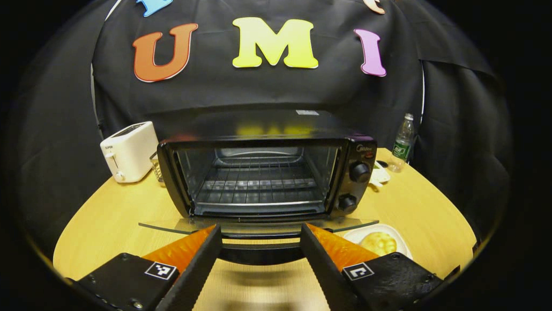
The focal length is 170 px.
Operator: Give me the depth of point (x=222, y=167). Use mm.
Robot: 389 millimetres or so.
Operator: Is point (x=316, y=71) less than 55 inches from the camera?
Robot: yes
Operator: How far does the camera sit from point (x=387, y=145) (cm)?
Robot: Depth: 75.9 centimetres.
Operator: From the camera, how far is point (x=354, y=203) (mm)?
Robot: It's roughly 254 millimetres from the lens.
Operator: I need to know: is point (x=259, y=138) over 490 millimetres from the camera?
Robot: no
